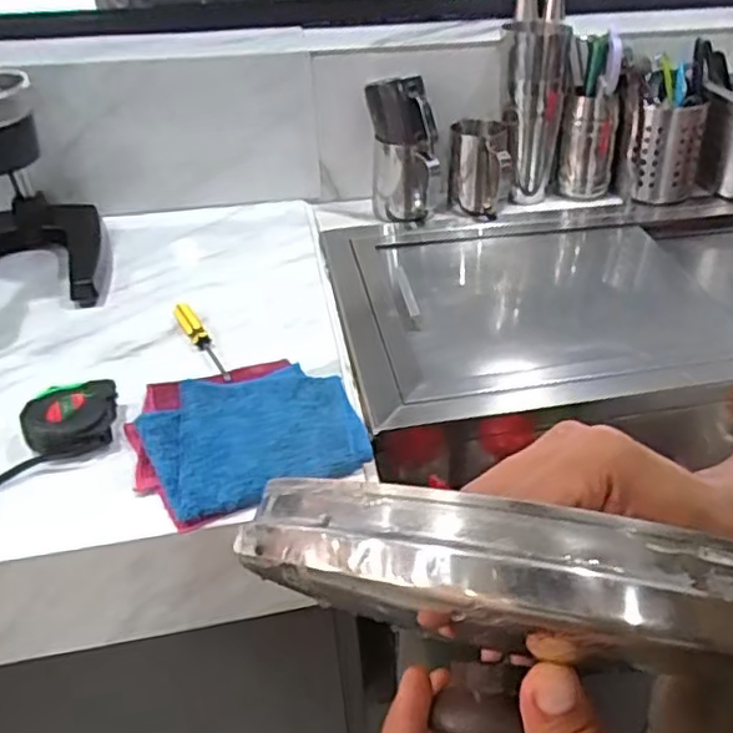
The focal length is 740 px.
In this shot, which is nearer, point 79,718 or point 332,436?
point 332,436

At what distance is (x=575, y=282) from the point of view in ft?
3.50

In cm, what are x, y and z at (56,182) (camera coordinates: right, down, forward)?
(-37.7, -22.7, 94.4)

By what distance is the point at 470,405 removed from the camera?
67.3 cm

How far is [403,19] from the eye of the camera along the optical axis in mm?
1010

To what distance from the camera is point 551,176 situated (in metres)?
1.02

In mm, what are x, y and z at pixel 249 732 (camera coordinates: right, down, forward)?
(-137, 436, 906)

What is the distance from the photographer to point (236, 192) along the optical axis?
1.01 m

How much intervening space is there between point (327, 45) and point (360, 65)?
51 mm

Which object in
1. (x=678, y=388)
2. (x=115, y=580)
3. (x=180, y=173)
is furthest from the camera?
(x=180, y=173)

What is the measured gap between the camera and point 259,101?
94.5cm

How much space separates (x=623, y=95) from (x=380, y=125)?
0.32m

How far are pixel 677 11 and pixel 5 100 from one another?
2.898 feet

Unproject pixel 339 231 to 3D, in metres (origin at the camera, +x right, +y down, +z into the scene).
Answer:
(-0.032, -0.172, 0.947)

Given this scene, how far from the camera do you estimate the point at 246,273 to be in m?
0.88

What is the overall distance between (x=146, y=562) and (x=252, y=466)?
0.10m

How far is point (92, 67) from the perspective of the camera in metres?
0.87

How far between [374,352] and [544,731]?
0.69 metres

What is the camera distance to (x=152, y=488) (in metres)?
0.60

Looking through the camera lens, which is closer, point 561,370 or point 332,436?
point 332,436

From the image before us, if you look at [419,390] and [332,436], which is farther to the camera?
[419,390]

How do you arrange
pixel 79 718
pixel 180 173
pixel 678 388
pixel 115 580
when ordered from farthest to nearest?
pixel 180 173 > pixel 79 718 > pixel 678 388 > pixel 115 580

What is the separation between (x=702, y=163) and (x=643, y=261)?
0.15m
